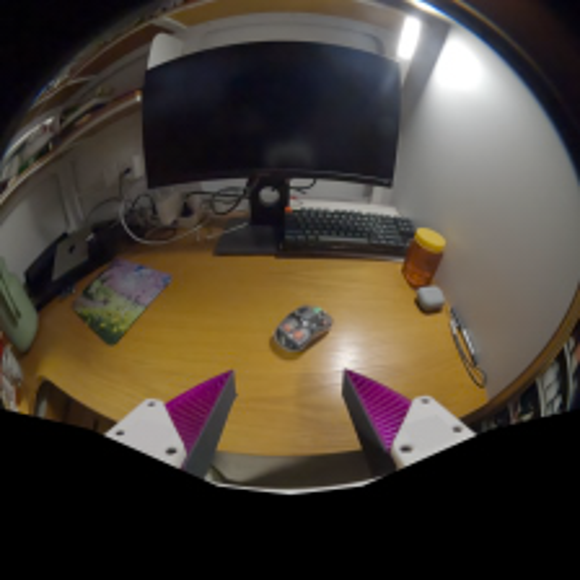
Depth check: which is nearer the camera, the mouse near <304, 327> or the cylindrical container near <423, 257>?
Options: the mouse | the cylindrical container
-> the mouse
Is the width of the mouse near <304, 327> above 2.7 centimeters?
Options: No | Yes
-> Yes
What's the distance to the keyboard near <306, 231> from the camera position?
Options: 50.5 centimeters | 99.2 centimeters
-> 50.5 centimeters
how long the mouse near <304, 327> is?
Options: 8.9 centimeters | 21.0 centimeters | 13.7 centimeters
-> 8.9 centimeters
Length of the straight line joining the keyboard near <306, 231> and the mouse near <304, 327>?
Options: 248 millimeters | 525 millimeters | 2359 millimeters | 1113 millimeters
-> 248 millimeters
